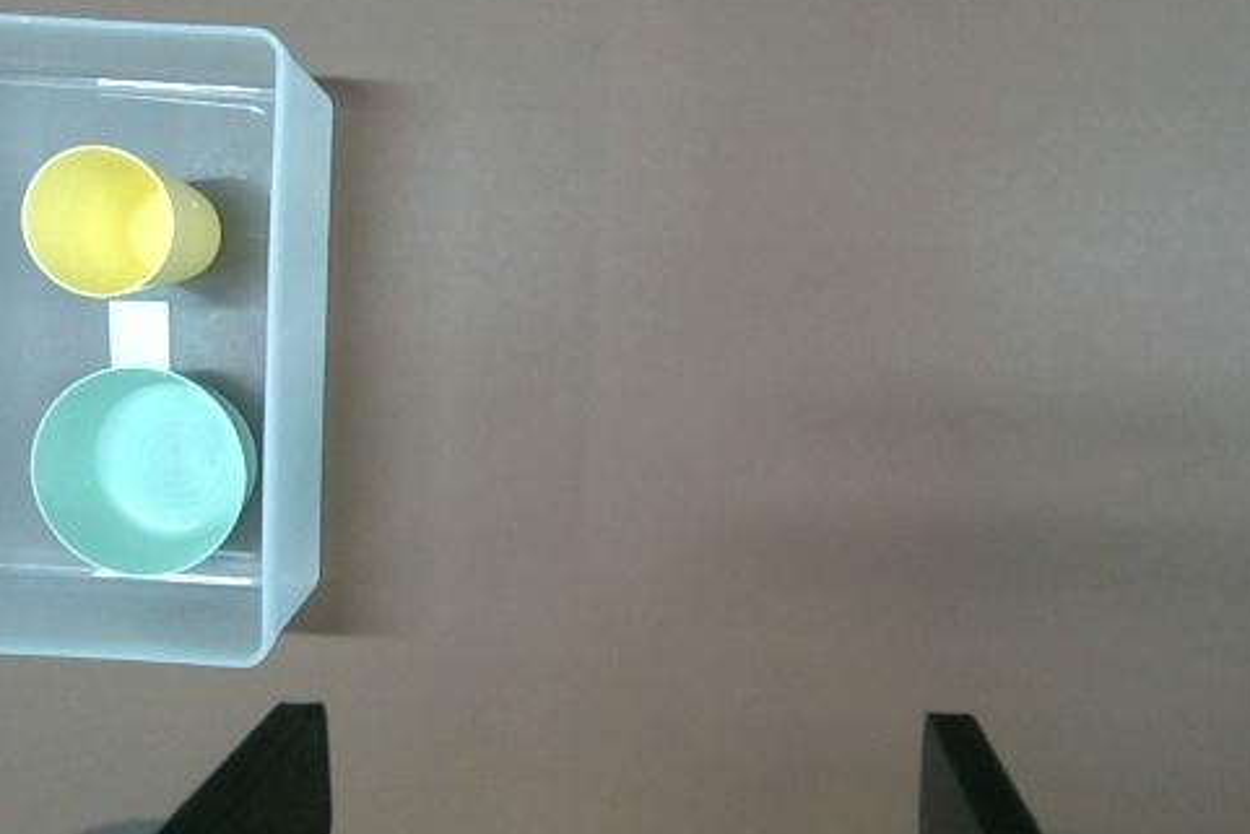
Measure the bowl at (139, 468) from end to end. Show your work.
True span ≈ 11.8 cm
Opposite edges: (93, 564), (186, 378)
Apparent span = √((186 - 93)² + (564 - 378)²) = 208 px
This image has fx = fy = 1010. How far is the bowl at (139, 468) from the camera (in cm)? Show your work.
Distance = focal length · true span / apparent span = 1010 · 11.8 / 208 = 57.3 cm
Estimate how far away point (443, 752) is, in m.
0.62
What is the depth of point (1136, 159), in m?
0.60
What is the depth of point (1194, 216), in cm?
60.5
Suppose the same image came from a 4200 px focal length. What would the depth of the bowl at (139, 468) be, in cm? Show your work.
Distance = focal length · true span / apparent span = 4200 · 11.8 / 208 = 238.3 cm
